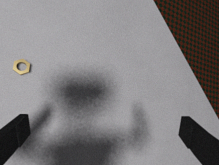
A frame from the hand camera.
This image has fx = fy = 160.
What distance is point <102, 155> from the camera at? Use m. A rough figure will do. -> 0.22 m
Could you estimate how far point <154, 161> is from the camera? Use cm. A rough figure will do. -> 25 cm
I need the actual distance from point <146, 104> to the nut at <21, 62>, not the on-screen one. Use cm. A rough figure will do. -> 18 cm
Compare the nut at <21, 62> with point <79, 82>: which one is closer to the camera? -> the nut at <21, 62>
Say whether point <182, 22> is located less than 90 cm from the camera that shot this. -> no
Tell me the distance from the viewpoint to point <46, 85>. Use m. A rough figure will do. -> 0.20 m
